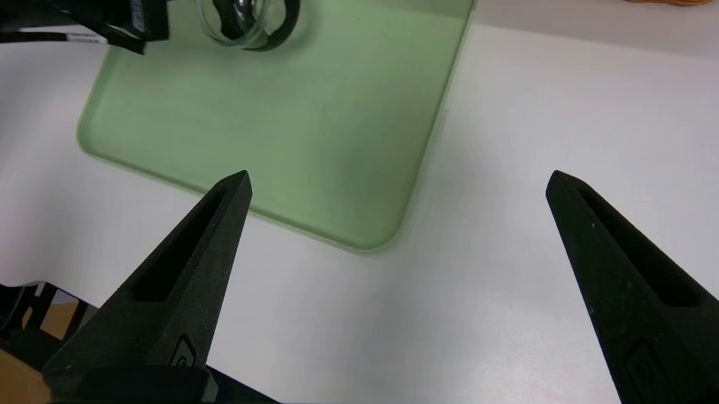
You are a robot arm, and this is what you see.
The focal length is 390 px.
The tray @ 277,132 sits 14.7in from the camera.
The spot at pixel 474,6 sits 13.6in from the camera.
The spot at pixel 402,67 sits 13.9in from the camera.
